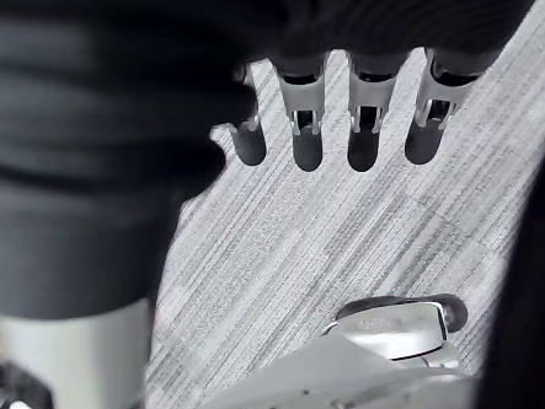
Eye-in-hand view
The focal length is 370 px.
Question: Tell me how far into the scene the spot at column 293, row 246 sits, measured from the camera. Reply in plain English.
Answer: Around 61.5 centimetres.

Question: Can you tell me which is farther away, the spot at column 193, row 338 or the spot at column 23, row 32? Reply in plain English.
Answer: Probably the spot at column 193, row 338.

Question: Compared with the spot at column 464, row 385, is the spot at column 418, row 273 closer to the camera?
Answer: nope

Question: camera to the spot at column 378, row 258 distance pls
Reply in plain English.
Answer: The camera is 56.2 centimetres from the spot at column 378, row 258.

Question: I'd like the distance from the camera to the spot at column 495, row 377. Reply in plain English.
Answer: The depth is 8.8 centimetres.

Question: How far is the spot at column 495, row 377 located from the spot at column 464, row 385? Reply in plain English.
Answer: I get 0.8 centimetres.

